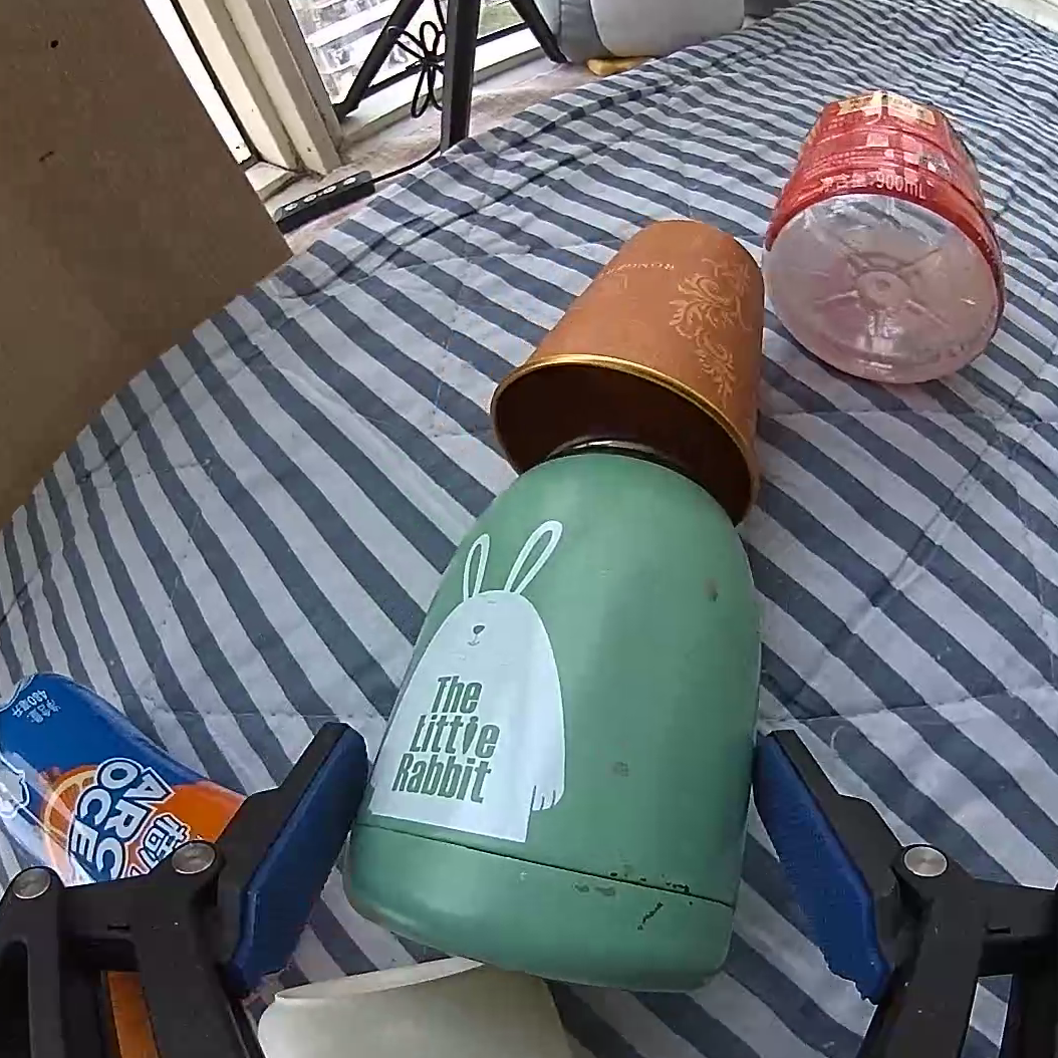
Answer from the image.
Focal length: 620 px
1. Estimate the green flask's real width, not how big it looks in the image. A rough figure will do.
6 cm, roughly.
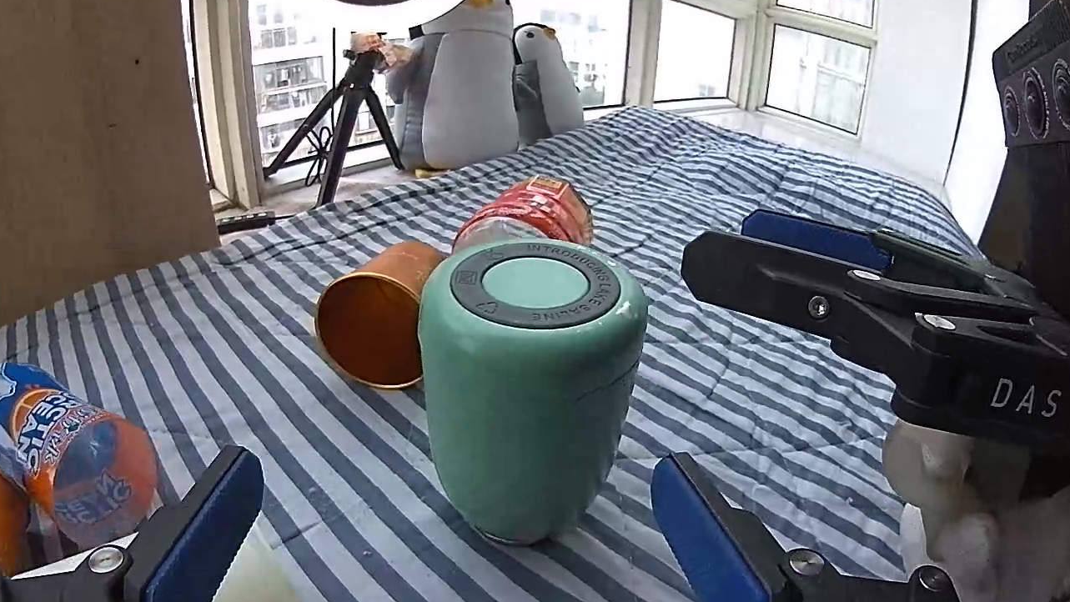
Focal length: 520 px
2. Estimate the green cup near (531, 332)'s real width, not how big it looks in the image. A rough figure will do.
7 cm, roughly.
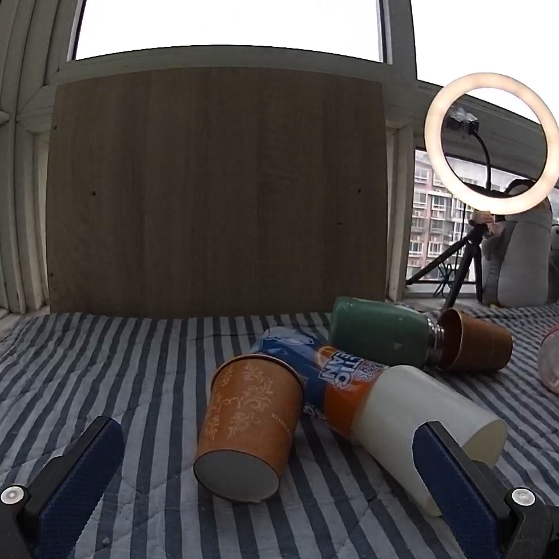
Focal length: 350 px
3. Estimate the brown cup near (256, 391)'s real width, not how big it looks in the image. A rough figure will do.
6 cm, roughly.
